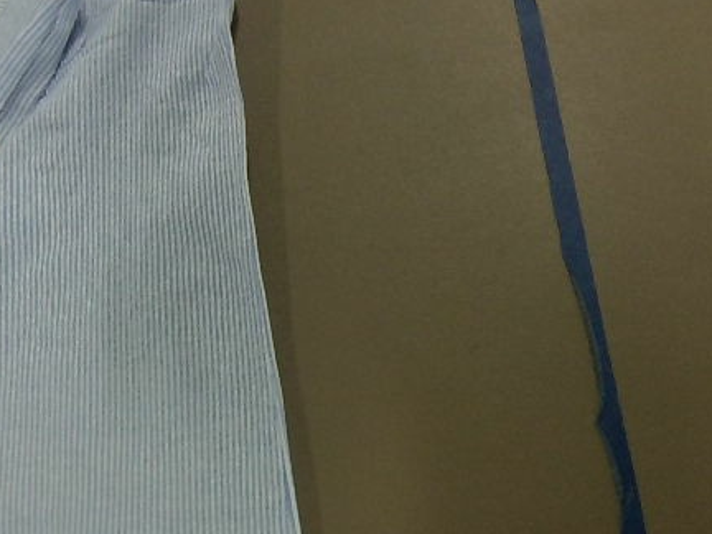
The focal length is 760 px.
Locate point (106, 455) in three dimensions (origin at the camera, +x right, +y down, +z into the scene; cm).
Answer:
(-9.7, 7.4, 29.4)

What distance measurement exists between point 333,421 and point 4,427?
0.135 meters

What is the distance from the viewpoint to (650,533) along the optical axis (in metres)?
0.255

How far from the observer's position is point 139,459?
291 mm

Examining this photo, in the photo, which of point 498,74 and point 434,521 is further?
point 498,74

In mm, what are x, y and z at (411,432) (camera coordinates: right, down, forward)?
(20, 62, 281)

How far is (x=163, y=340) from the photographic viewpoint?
30.7 cm

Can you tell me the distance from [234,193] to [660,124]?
175 mm

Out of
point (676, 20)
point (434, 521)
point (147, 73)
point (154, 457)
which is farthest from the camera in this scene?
point (147, 73)

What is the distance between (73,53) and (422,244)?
0.197 meters

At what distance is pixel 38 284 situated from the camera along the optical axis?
1.071 feet

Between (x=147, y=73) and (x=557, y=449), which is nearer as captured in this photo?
(x=557, y=449)

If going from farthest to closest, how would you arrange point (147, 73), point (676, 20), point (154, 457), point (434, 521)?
point (147, 73) > point (676, 20) > point (154, 457) > point (434, 521)

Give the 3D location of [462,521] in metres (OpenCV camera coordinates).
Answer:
(0.038, 0.090, 0.267)

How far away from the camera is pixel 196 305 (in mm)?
313

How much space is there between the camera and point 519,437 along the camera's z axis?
27.4 cm

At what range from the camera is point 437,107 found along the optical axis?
0.329m

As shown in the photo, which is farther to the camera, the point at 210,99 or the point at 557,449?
the point at 210,99

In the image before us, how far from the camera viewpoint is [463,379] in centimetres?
28.5

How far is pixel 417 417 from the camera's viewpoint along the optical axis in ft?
0.927

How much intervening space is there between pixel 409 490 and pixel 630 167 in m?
0.153

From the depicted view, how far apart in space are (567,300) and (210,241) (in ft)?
0.483

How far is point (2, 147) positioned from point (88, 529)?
0.177 metres
